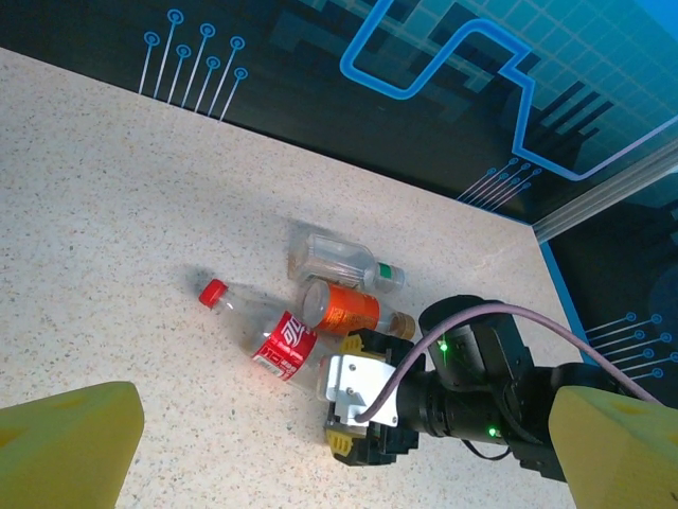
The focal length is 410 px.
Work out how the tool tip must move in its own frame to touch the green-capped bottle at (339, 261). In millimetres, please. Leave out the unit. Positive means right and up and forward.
-8, -174, 395
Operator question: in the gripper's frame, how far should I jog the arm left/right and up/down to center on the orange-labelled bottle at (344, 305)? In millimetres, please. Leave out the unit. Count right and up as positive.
-1, -200
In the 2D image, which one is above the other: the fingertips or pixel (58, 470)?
the fingertips
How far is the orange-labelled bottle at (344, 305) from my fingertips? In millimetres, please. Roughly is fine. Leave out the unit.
389
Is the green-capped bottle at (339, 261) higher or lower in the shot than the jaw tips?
higher
